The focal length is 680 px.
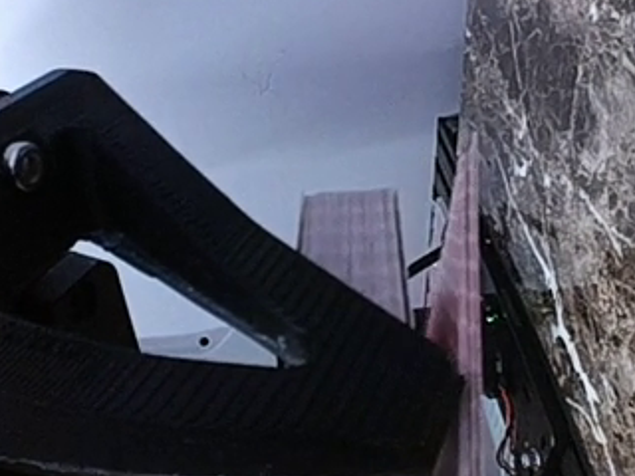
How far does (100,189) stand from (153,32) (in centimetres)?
41.9

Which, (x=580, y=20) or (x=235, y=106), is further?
(x=235, y=106)

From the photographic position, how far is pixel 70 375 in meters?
0.070

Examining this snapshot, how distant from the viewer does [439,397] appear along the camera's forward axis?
80mm

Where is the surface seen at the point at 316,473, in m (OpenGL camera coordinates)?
(0.000, -0.026, -0.074)

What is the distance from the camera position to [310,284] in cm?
8.6

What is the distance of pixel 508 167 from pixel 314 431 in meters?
0.361

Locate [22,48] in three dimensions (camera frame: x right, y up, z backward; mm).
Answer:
(-230, 142, -478)

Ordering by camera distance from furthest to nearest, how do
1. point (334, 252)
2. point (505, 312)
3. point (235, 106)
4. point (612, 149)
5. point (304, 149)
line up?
point (304, 149) → point (235, 106) → point (505, 312) → point (612, 149) → point (334, 252)

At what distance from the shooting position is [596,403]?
304 millimetres

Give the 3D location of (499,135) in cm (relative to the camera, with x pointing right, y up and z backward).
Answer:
(11.5, 6.4, -41.8)

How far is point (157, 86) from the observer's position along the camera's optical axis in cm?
51.6

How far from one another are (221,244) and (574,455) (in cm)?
30.9

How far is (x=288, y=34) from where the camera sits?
1.629 ft

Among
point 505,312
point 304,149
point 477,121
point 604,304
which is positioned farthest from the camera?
point 304,149

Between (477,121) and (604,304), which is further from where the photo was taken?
(477,121)

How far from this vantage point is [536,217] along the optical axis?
0.367 metres

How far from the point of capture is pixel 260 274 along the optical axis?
0.087 metres

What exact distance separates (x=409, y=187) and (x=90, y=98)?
518 millimetres

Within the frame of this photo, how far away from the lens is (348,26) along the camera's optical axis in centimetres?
49.6

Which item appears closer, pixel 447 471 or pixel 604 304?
pixel 447 471

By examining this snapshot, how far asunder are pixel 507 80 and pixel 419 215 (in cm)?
24.6

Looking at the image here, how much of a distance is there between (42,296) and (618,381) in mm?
256
